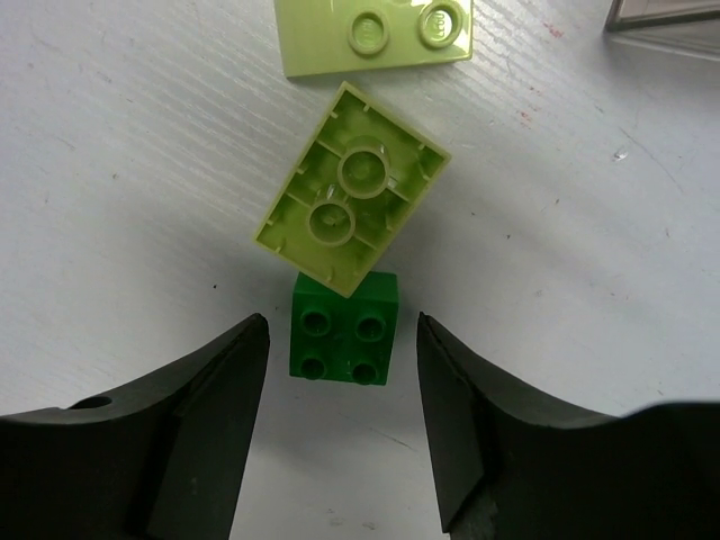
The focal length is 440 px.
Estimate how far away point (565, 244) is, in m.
0.14
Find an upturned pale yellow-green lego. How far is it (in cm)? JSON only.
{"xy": [351, 189], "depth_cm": 11.2}
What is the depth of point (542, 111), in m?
0.12
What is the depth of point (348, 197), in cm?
11.6
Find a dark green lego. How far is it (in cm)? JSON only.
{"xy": [343, 335], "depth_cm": 13.4}
